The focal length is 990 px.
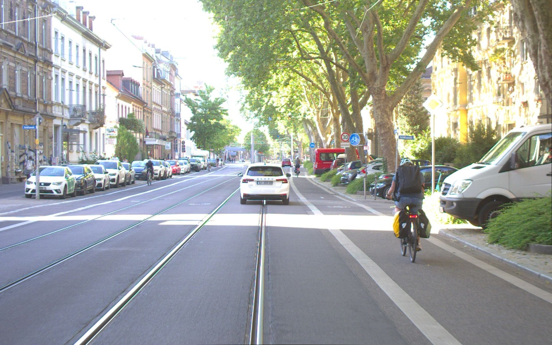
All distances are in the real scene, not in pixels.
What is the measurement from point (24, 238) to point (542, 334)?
13.0 metres

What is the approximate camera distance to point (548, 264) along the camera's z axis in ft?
49.4

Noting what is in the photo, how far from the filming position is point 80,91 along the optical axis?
256 ft

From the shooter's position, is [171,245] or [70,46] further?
[70,46]

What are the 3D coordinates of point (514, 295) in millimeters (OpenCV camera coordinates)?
(2943, 1544, 12077)

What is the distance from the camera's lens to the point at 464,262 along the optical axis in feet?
52.3

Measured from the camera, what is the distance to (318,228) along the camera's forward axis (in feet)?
73.7

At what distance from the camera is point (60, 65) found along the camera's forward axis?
6886 cm

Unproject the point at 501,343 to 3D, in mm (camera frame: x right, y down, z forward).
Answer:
(2014, 1538, 8737)

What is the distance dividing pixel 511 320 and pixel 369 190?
37146mm

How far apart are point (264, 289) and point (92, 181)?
122 feet

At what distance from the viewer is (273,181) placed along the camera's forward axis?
33.3 m

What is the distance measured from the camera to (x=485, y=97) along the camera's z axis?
78.5 metres

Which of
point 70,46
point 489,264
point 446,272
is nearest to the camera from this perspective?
point 446,272

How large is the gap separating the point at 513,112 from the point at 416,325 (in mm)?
59397

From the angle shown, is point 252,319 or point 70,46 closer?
point 252,319

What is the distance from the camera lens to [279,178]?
109ft

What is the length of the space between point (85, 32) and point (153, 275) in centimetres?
6890

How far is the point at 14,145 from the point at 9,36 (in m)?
6.33

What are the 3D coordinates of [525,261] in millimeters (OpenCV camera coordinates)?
(3987, 1456, 15589)

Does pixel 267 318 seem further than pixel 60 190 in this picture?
No

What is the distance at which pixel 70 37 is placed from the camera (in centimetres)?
7372

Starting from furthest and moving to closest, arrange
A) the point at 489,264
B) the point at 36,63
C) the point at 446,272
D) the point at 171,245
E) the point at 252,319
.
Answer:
1. the point at 36,63
2. the point at 171,245
3. the point at 489,264
4. the point at 446,272
5. the point at 252,319
